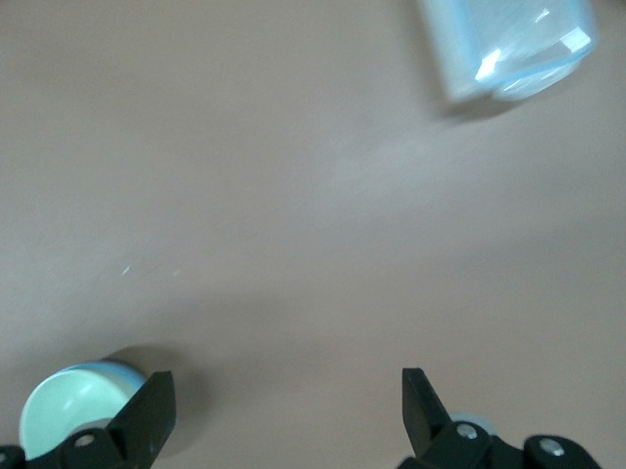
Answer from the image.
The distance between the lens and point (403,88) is 0.449 meters.
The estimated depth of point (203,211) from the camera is 0.445 meters.
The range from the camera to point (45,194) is 0.439 meters.
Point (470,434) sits 0.101 meters from the camera.
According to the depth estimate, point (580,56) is 0.402 meters from the camera.
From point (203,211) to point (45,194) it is 0.180 meters.
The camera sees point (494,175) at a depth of 0.455 meters.
